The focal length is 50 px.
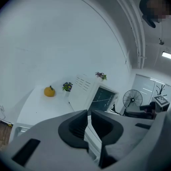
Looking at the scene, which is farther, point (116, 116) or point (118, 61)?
point (118, 61)

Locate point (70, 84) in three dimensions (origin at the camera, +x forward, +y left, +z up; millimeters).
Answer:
(547, 160, 13)

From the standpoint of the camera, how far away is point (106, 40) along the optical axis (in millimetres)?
643

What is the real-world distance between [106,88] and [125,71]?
1791 mm

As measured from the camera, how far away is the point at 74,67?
0.547 meters

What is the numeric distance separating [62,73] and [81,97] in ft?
1.140

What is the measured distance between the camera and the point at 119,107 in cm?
232.9

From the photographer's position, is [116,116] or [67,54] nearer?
[116,116]

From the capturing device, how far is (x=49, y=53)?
36.9cm

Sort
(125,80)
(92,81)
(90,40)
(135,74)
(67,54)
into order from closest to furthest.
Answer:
(92,81), (67,54), (90,40), (125,80), (135,74)

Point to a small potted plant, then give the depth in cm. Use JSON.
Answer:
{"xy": [67, 87], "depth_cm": 51.2}

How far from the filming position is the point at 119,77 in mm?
1287

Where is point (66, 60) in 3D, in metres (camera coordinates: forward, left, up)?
(0.476, 0.199, 0.255)

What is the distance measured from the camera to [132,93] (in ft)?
5.585

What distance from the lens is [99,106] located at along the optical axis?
554 mm

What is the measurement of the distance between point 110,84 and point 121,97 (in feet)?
5.585

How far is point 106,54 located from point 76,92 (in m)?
0.810

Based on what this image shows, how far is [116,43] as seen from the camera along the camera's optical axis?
802 millimetres
